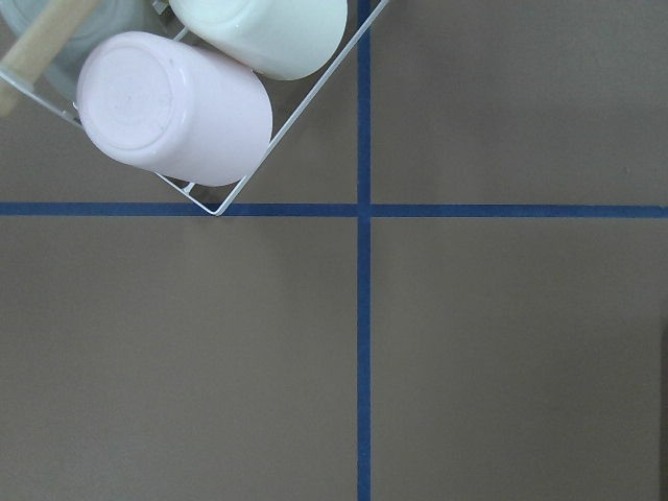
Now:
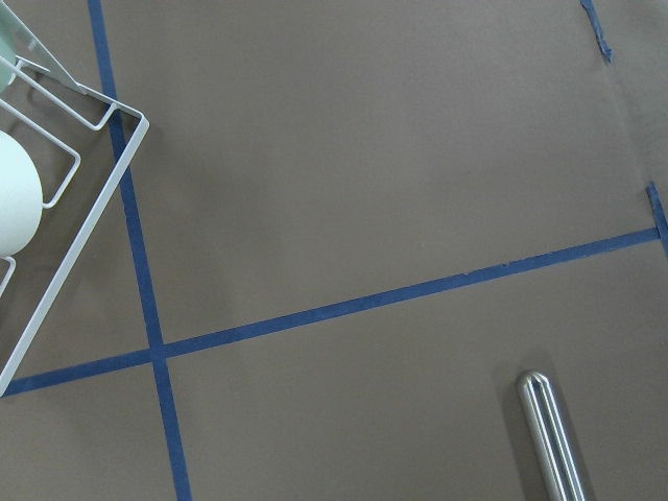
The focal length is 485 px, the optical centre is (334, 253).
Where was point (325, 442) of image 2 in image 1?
[495, 325]
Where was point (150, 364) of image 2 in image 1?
[356, 219]
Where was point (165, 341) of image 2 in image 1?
[372, 201]
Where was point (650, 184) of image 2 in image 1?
out of view
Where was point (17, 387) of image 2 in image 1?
[234, 210]
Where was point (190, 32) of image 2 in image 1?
out of view
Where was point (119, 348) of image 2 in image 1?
[330, 197]
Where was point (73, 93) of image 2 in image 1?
out of view
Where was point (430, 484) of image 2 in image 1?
[579, 385]
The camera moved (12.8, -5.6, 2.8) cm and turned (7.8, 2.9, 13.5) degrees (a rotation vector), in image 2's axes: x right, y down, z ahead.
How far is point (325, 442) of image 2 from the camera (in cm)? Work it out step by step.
Match in image 1: (495, 325)
Lens distortion: small
Without the rotation = (495, 325) rotated by (-7.8, -2.9, -13.5) degrees = (492, 354)
Shift in x = 492 − 325 = 167 px
Pixels from centre = 492 − 334 = 158 px
Depth = (focal length × move right − pixels from centre × move ahead) / shift = (485 × 12.8 − 158 × 2.8) / 167 = (6208 − 442.4) / 167 = 5765.6 / 167 = 34.5 cm
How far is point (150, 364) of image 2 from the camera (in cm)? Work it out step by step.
Match in image 1: (356, 219)
Lens distortion: small
Without the rotation = (356, 219) rotated by (-7.8, -2.9, -13.5) degrees = (331, 283)
Shift in x = 331 − 150 = 181 px
Pixels from centre = 331 − 334 = -3 px
Depth = (focal length × move right − pixels from centre × move ahead) / shift = (485 × 12.8 − (-3) × 2.8) / 181 = (6208 − (-8.4)) / 181 = 6216.4 / 181 = 34.3 cm
